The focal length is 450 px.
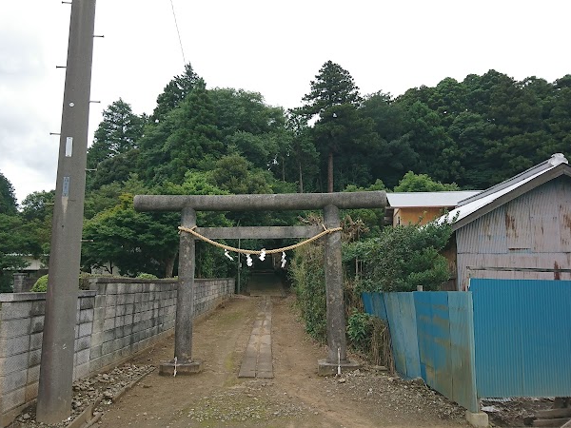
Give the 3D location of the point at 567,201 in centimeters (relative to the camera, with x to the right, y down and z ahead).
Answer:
(722, -33, 1198)

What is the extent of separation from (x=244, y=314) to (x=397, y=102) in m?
35.3

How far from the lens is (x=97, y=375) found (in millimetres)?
7139

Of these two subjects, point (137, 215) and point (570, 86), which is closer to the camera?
point (137, 215)

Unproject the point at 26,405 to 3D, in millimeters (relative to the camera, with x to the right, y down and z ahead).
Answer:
(-2978, 2202, 5091)

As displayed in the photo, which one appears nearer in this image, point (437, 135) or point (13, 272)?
point (13, 272)

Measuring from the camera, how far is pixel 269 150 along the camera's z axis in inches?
1670

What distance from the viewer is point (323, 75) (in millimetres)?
43985

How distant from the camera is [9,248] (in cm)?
2278

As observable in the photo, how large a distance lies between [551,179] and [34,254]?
80.2 ft

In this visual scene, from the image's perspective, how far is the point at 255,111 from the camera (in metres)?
45.1

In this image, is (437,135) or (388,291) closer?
(388,291)

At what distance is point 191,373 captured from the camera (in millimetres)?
7822

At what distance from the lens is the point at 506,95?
40363 millimetres

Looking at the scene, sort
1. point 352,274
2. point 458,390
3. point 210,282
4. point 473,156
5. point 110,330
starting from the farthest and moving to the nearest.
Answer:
1. point 473,156
2. point 210,282
3. point 352,274
4. point 110,330
5. point 458,390

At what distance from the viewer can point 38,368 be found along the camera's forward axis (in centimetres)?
543

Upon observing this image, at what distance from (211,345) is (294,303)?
11210 mm

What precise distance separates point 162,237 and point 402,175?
28887 millimetres

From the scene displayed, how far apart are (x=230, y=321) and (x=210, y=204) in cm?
959

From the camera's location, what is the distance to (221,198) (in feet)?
27.8

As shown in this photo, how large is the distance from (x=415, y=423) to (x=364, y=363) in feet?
9.77

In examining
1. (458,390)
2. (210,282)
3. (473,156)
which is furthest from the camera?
(473,156)

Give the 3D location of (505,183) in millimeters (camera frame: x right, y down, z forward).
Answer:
(7698, -1082, 16273)
